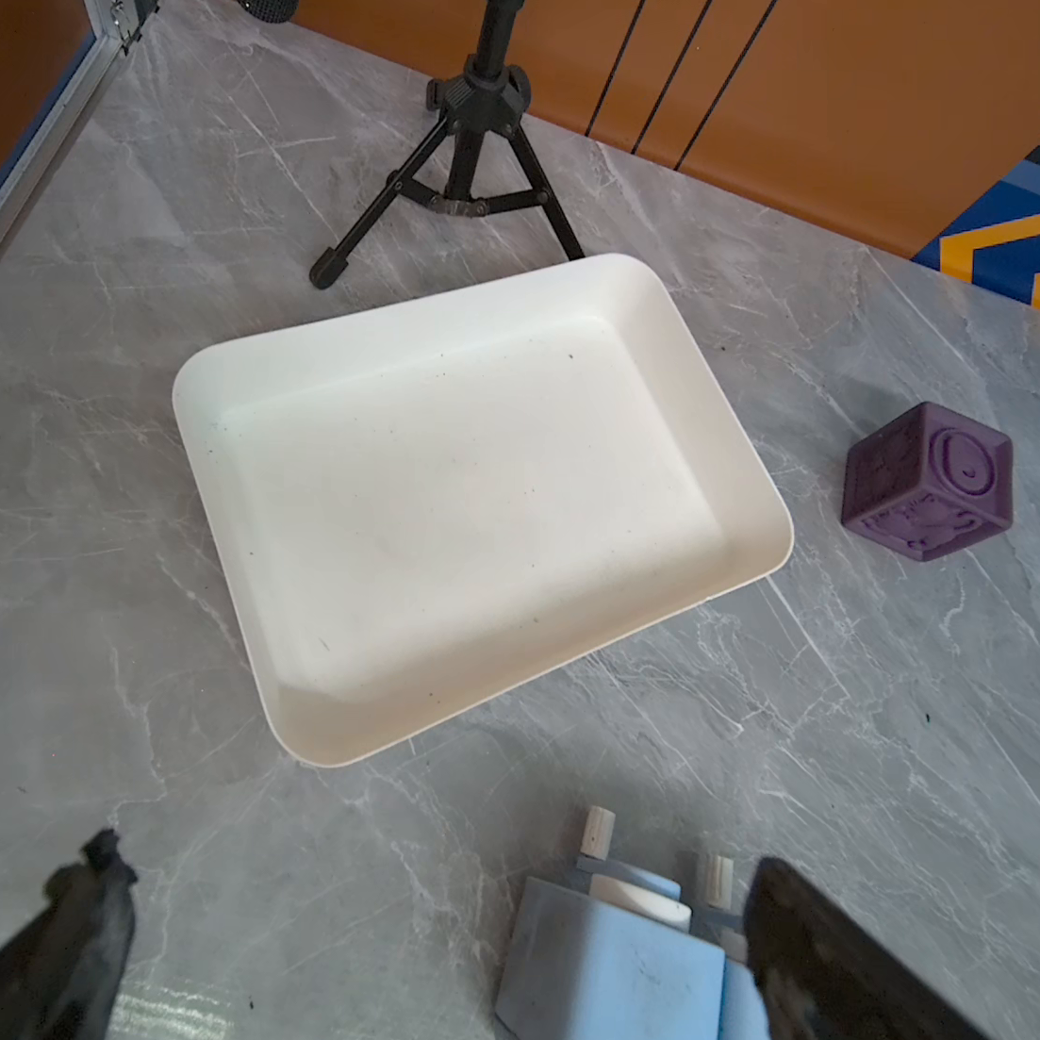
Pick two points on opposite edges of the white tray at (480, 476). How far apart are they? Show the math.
Actual size ≈ 18.8 cm
Edge pixels: (387, 307), (552, 668)
Size in pixels = √((552 - 387)² + (668 - 307)²) = 397 px
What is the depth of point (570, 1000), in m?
0.203
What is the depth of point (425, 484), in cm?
33.2
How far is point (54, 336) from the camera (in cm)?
32.3
